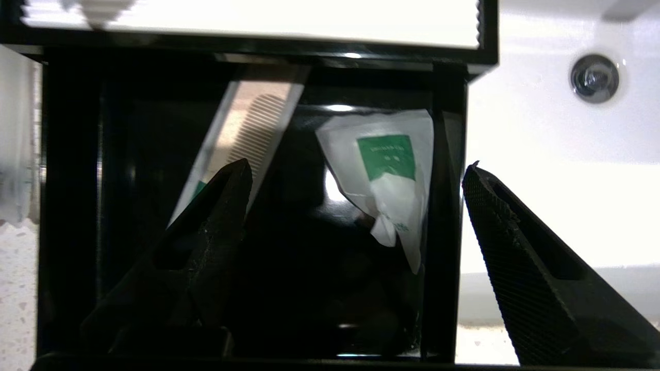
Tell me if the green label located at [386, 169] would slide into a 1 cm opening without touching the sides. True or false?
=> false
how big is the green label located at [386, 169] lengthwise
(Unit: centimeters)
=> About 2.9 cm.
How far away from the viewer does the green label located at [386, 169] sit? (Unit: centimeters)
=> The green label located at [386, 169] sits about 18.0 cm away.
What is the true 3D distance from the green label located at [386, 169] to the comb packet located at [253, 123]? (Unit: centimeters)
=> About 8.1 cm.
